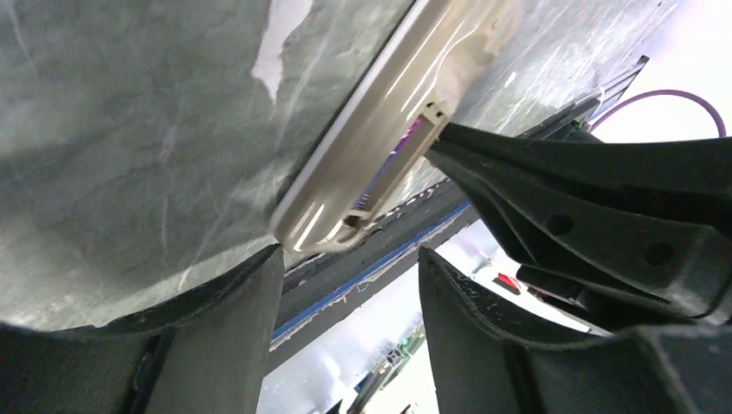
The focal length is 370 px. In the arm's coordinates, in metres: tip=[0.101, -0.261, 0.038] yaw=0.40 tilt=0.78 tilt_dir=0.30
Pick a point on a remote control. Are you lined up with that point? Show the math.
Remote control: at (363, 164)
Going straight down, the gripper lands at: (337, 241)
Gap right in the image: about 0.017 m
Gap up in the image: about 0.032 m
Image right, in the arm's axes = (cos(yaw), sin(yaw)) = (cos(0.40), sin(0.40)) = (0.921, 0.389)
Image up, in the arm's axes = (-sin(yaw), cos(yaw)) = (-0.389, 0.921)
Move = gap right * image right + gap up * image up = 0.017 * (0.921, 0.389) + 0.032 * (-0.389, 0.921) = (0.003, 0.036) m
New position = tip + move = (0.101, -0.261) + (0.003, 0.036) = (0.104, -0.225) m
Length of the move = sqrt(0.003^2 + 0.036^2) = 0.036 m
Lined up (within 0.02 m)? 0.036 >= 0.02, so no
